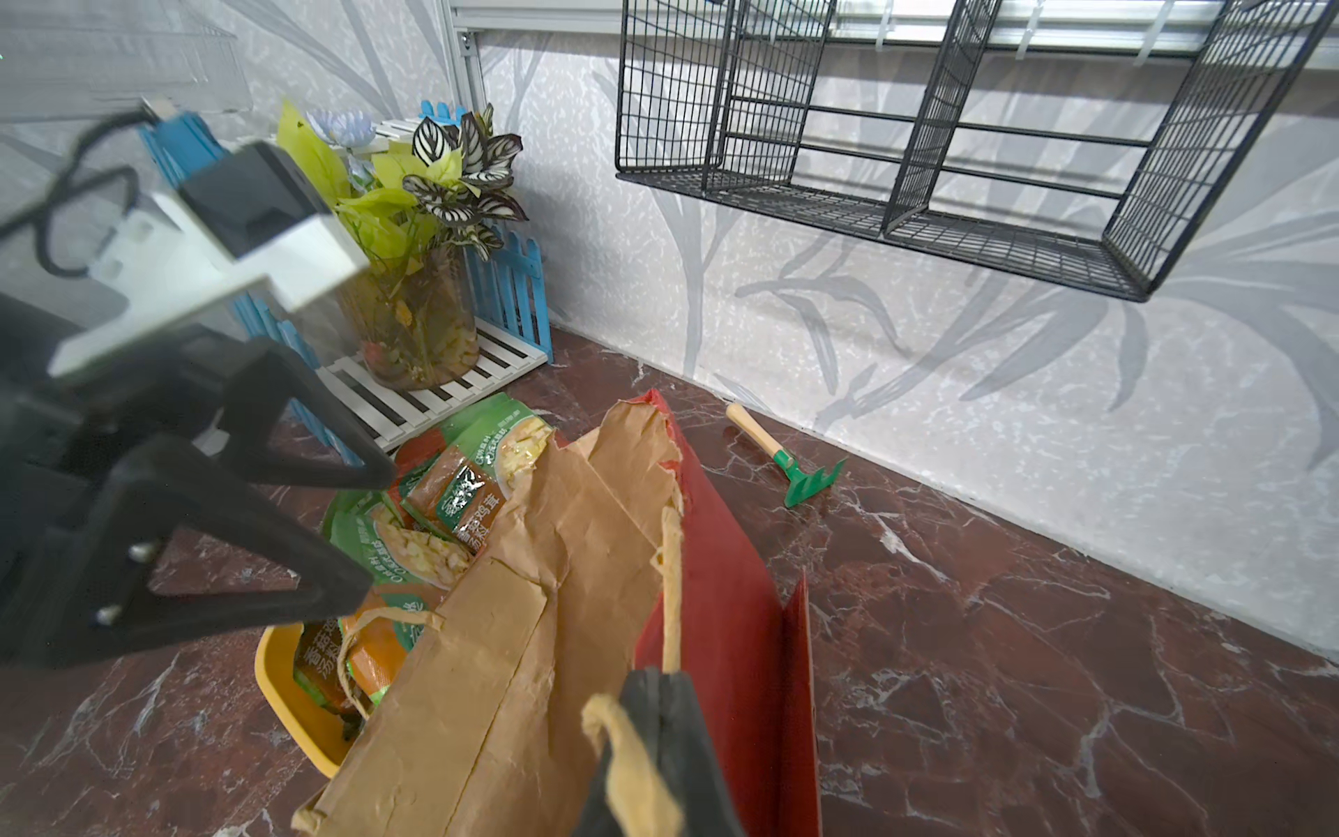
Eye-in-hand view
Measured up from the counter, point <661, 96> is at 31 centimetres.
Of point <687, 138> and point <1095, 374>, point <687, 138> is higher.
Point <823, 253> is 19 centimetres above the counter.
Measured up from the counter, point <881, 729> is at 0 centimetres.
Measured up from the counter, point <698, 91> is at 32 centimetres.
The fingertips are 28 centimetres off the counter.
